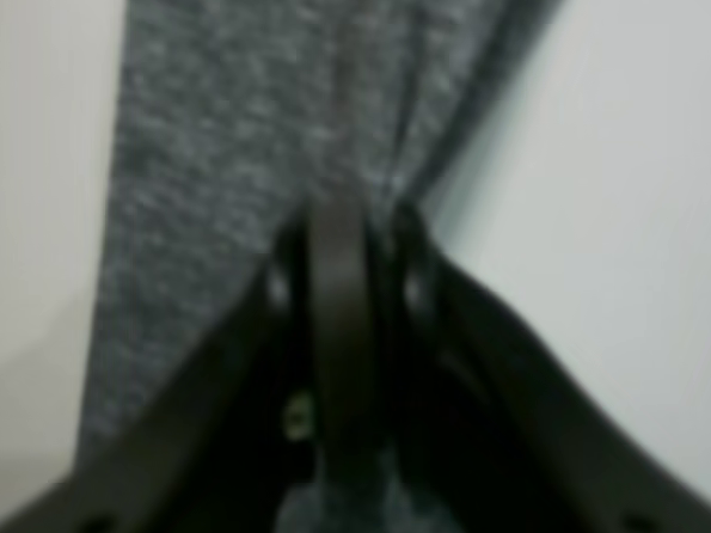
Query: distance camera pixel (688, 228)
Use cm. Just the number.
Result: 10
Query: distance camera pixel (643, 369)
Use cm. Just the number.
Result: 11
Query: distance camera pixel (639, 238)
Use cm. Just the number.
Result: 10
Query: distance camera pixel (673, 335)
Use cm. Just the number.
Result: 11
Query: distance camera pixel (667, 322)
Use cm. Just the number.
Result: 11
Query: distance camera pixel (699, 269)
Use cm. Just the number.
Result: 10
